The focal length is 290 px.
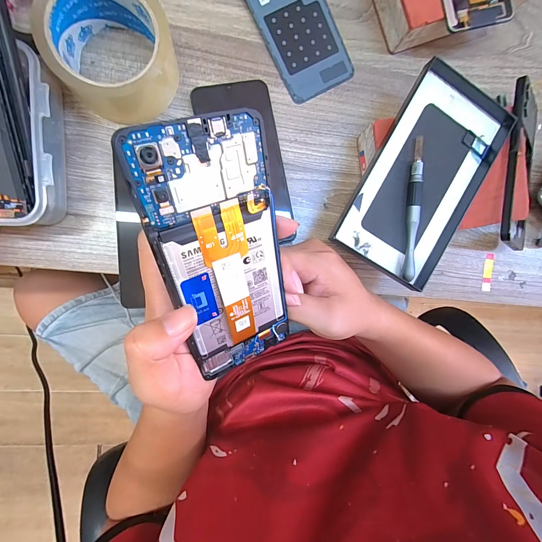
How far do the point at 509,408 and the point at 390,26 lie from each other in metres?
0.403

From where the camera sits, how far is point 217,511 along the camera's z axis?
224 mm

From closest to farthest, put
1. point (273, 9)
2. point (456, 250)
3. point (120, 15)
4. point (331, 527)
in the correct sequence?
1. point (331, 527)
2. point (120, 15)
3. point (273, 9)
4. point (456, 250)

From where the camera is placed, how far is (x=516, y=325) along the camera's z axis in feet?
4.007

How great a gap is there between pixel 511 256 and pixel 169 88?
1.384ft

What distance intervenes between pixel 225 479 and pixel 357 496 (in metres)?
0.109

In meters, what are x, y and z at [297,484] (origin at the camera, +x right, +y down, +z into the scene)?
(0.022, 0.171, 0.229)

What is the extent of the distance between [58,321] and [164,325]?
1.305 ft

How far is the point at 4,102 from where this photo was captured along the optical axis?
7.83 inches

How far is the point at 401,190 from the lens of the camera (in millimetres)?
273

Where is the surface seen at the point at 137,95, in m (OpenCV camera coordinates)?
(-0.120, -0.158, 0.257)

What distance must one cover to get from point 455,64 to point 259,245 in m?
0.337

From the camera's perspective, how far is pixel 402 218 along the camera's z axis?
0.272 m

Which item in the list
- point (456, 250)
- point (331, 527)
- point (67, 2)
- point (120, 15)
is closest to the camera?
point (331, 527)

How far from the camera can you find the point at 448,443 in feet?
0.734

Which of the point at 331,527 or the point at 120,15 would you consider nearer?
the point at 331,527

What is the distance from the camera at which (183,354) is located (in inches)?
7.29

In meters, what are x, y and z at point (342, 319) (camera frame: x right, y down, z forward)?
(0.055, 0.038, 0.222)

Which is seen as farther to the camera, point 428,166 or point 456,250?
point 456,250

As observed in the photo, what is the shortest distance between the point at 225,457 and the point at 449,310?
18.04 inches

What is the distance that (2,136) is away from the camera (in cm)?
20.5

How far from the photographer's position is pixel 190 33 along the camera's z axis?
0.276 metres
